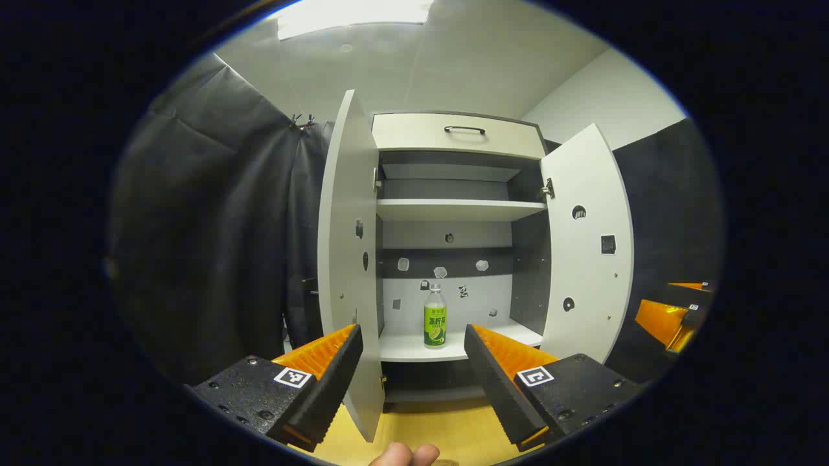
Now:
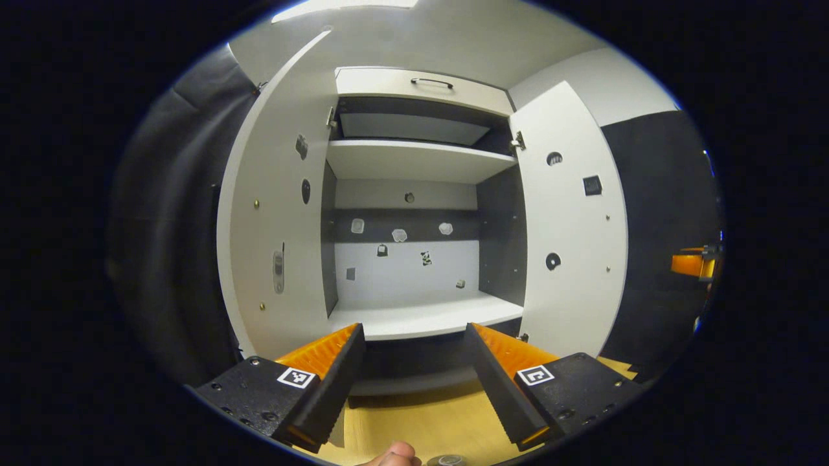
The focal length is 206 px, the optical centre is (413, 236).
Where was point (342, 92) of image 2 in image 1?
[382, 147]
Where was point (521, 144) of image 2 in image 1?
[551, 192]
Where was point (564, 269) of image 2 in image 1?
[576, 312]
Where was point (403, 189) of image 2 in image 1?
[444, 230]
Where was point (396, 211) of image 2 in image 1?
[437, 250]
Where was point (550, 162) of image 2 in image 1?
[575, 215]
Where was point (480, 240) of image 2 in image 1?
[513, 275]
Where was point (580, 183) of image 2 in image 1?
[598, 241]
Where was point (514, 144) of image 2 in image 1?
[544, 190]
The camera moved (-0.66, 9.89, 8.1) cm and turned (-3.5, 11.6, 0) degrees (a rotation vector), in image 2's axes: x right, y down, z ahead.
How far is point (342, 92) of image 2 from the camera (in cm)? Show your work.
In image 1: (382, 147)
Lens distortion: too large to triangulate
Estimated depth ≈ 35.3 cm
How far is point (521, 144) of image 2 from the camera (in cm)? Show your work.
In image 1: (551, 192)
Lens distortion: too large to triangulate
Estimated depth ≈ 41.9 cm
